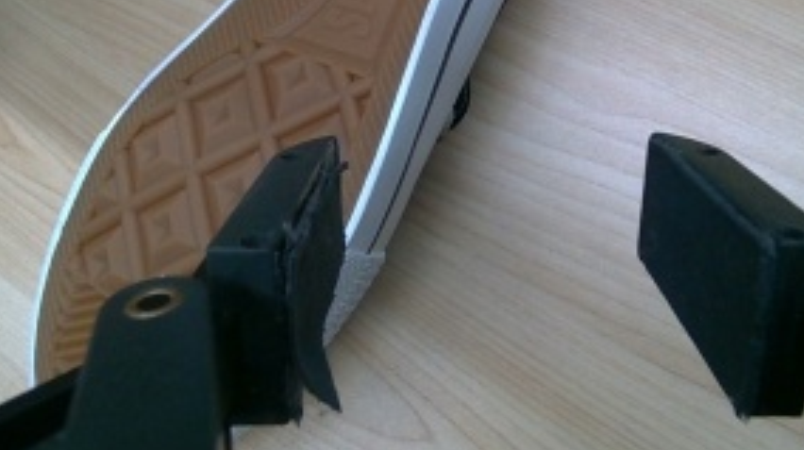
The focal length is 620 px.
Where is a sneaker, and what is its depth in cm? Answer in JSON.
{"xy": [332, 52], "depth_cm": 16.7}
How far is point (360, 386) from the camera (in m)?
0.192
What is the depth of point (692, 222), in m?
0.086
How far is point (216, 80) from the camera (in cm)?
17.5
